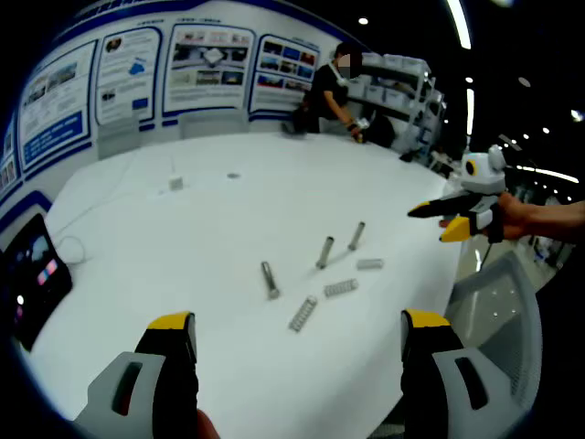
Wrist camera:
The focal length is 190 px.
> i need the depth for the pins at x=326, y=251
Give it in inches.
11.1 in
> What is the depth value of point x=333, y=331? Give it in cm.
21.5 cm
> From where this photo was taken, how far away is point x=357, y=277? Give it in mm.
296 mm
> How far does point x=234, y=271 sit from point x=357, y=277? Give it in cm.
19.4 cm
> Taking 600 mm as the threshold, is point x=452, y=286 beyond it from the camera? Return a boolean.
False
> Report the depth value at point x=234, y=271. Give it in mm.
269 mm
